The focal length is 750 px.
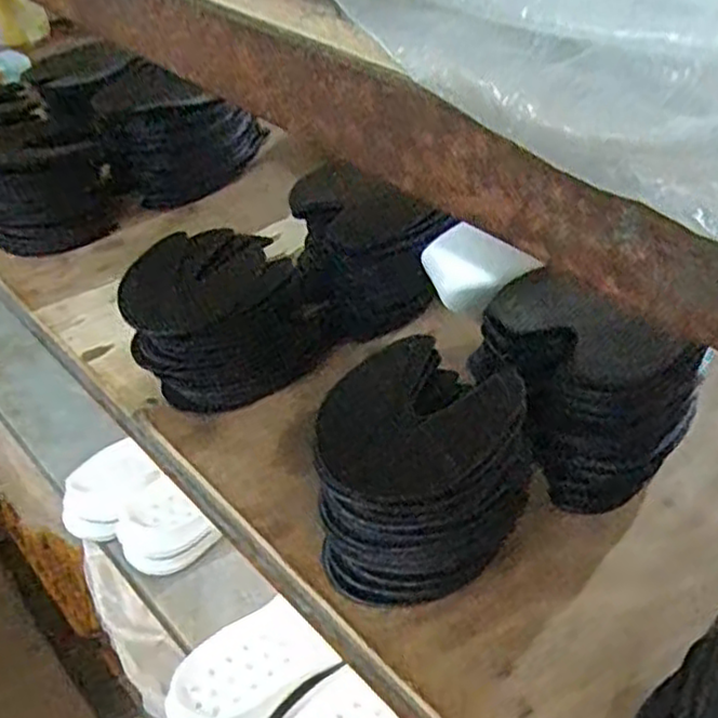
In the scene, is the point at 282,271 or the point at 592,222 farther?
the point at 282,271

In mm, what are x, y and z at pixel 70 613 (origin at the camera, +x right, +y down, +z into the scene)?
(-632, 559, 1655)

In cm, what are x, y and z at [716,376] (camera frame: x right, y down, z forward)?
(25.6, 1.3, 54.0)

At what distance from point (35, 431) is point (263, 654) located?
56.1 centimetres

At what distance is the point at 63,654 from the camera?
165.9cm

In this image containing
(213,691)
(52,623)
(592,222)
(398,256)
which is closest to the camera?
(592,222)

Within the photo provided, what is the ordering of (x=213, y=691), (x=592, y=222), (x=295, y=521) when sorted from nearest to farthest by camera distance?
(x=592, y=222), (x=295, y=521), (x=213, y=691)

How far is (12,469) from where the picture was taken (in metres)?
1.62

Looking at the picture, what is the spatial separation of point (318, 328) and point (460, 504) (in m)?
0.18

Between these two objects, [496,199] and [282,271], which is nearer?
[496,199]

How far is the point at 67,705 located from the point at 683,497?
130.4cm

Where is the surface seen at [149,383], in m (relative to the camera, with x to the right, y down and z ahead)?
(-0.150, 0.017, 0.542)

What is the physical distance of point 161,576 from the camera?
0.90 metres

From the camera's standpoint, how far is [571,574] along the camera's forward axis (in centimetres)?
42.4

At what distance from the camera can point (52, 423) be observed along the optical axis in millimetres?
1114

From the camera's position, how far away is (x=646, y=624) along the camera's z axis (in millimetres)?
401

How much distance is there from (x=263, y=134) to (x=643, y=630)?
60.7cm

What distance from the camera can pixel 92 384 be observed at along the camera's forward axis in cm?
55.4

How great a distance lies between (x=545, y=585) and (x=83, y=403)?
2.861 ft

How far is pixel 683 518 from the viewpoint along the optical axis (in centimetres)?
45.4

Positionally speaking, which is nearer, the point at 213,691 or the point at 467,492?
the point at 467,492

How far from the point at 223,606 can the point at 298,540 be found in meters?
0.47

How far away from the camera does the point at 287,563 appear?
43.4 centimetres
